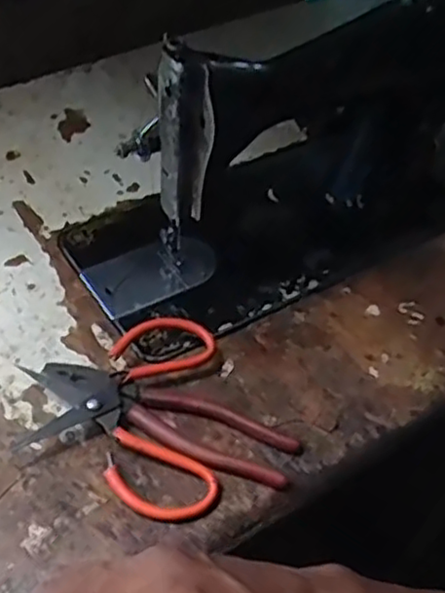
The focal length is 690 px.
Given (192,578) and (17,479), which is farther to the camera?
(17,479)

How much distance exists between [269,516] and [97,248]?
0.289 m

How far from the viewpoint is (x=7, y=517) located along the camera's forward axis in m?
0.446

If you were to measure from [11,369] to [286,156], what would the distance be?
14.11 inches

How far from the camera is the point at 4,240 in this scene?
24.61 inches

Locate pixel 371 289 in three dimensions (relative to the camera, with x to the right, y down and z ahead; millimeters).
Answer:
(130, -5, 611)

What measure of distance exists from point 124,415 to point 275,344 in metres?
0.142

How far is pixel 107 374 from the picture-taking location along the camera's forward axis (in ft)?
1.692

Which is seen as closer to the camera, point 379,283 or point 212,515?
point 212,515

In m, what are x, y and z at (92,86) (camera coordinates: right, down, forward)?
(-0.147, -0.235, 0.796)

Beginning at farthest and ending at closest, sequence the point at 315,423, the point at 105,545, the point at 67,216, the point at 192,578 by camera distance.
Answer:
the point at 67,216, the point at 315,423, the point at 105,545, the point at 192,578

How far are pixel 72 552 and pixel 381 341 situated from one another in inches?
11.70

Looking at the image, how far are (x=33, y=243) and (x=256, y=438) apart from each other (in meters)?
0.277

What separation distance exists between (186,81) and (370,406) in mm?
273

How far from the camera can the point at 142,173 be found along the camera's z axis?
0.685 metres

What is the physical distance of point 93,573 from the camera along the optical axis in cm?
27.8

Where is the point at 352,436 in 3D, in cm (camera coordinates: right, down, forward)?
(9.7, 10.5, 51.1)

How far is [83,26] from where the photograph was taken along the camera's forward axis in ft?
2.993

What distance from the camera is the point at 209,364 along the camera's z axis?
0.556m

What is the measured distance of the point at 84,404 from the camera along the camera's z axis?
19.27 inches

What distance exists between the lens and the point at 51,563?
1.404ft

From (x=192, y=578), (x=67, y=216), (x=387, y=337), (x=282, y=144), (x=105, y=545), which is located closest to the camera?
(x=192, y=578)

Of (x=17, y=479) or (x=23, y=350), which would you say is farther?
(x=23, y=350)
